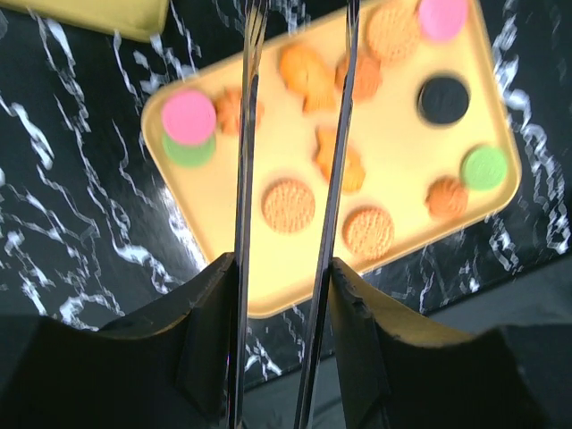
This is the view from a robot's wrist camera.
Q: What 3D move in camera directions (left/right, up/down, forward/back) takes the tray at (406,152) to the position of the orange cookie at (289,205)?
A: 110 mm left / 50 mm down / 13 mm back
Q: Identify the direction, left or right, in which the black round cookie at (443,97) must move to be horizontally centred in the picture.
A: left
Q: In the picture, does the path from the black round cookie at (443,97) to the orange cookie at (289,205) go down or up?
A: down
